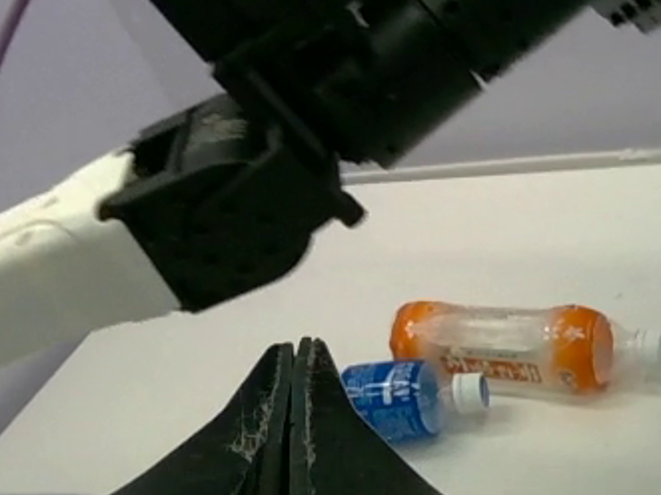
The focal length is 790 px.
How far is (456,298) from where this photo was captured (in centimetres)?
75.5

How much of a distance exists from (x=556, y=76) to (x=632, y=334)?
0.349m

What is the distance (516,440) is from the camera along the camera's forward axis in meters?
0.599

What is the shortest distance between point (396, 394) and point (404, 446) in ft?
0.200

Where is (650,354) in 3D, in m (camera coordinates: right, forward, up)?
(0.227, 0.560, -0.076)

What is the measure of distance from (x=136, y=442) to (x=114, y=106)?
19.33 inches

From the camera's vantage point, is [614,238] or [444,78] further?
[614,238]

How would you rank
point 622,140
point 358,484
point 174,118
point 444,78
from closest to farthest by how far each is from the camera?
point 358,484
point 444,78
point 174,118
point 622,140

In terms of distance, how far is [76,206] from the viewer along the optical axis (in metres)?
0.296

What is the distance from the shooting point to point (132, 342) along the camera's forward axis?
93.2 centimetres

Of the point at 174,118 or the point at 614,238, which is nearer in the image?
the point at 174,118

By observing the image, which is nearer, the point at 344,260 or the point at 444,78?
the point at 444,78

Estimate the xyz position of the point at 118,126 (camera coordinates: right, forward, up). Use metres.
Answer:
(-0.289, 1.078, 0.165)

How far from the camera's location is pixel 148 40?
1.090 m

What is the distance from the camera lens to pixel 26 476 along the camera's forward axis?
2.668ft

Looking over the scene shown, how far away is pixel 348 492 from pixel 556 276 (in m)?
0.677

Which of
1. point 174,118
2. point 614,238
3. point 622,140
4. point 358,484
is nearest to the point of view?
point 358,484

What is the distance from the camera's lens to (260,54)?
0.858 ft

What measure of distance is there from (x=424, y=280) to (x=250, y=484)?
72.5 centimetres

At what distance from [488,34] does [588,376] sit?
1.228ft

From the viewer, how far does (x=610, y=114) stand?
821 mm

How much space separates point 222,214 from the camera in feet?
0.919

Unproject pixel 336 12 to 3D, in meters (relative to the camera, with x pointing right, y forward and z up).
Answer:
(0.002, 0.255, 0.076)
